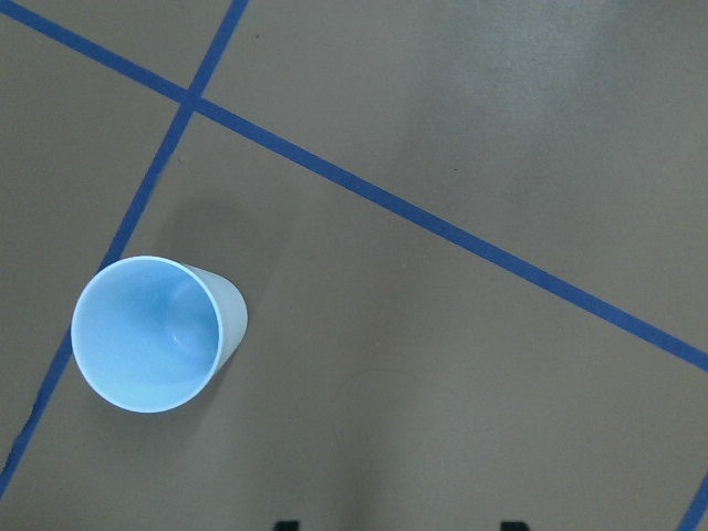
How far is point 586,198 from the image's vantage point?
0.319 meters

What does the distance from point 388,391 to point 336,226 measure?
11.1 cm

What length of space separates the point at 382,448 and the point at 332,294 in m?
0.104

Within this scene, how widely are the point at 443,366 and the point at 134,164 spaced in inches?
9.52

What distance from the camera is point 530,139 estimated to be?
321mm

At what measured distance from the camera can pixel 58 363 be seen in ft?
1.122

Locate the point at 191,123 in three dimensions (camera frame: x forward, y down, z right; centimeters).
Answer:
(33.6, -9.3, -10.7)

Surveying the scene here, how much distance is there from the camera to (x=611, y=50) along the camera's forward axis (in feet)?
1.043

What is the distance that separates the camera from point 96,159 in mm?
340

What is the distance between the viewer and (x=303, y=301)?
0.331 m

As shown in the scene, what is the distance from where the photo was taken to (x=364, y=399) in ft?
1.080

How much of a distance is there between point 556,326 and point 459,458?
0.341ft

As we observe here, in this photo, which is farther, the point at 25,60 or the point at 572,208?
the point at 25,60

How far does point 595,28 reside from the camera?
31.8 centimetres

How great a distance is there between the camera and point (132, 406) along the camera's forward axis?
254 millimetres

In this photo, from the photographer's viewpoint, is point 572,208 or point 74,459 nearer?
point 572,208

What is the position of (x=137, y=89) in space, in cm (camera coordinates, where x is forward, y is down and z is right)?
(33.8, -11.6, -14.3)

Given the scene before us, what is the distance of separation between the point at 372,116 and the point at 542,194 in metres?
0.119

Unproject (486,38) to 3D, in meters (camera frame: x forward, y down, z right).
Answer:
(0.323, -0.143, 0.084)

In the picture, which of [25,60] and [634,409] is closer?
[634,409]

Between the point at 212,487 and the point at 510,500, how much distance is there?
193 mm
